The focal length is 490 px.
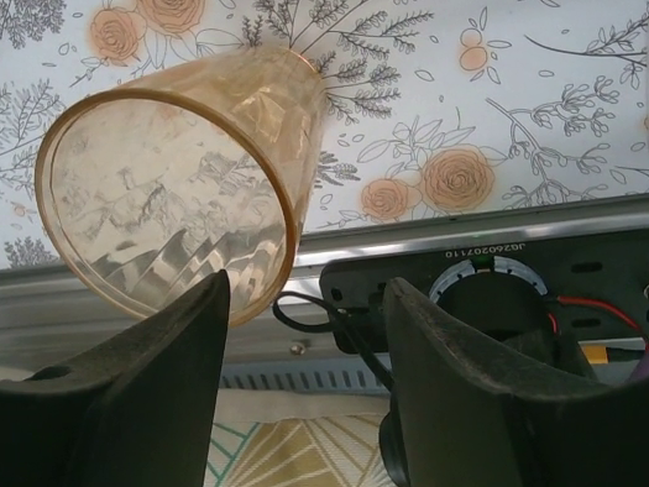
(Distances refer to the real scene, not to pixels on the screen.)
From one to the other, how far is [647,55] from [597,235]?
97 millimetres

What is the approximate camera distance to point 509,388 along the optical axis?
6.4 cm

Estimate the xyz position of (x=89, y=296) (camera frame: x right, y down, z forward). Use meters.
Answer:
(-0.178, 0.040, 0.363)

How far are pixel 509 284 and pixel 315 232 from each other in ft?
0.38

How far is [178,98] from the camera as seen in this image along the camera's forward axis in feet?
0.40

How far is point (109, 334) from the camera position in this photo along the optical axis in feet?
1.25

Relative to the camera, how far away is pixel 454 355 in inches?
3.39

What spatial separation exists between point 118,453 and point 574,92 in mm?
249

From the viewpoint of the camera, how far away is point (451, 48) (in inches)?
9.21

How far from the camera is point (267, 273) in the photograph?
6.19 inches

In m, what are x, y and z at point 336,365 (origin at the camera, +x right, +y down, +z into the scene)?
(0.009, 0.088, 0.357)

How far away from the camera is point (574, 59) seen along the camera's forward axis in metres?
0.23

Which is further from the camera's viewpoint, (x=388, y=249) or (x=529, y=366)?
(x=388, y=249)

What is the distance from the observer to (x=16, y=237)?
345mm

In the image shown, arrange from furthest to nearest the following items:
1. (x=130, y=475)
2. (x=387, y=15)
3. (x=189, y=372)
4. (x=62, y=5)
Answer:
(x=62, y=5), (x=387, y=15), (x=189, y=372), (x=130, y=475)

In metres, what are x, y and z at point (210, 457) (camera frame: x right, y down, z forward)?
(-0.064, 0.121, 0.277)

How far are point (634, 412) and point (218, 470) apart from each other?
27.2cm

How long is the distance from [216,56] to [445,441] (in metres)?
0.22

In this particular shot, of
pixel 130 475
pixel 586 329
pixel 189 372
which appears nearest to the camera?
pixel 130 475

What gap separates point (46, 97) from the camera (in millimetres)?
281

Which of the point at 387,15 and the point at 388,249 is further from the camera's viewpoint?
the point at 388,249

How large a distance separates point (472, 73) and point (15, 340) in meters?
0.41

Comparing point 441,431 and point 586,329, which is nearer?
point 441,431
